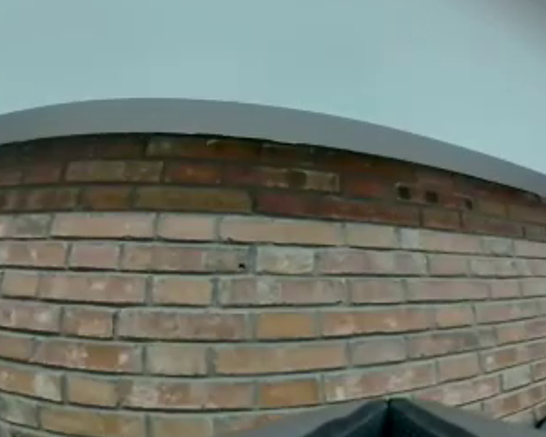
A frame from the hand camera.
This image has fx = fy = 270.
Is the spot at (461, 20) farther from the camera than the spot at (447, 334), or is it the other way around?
the spot at (461, 20)
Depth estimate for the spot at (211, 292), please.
roughly 0.487m
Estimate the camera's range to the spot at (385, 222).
roughly 0.543m
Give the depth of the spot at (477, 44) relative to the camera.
roughly 0.620m
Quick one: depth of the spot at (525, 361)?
roughly 0.403m
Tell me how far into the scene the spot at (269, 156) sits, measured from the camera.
roughly 0.593m
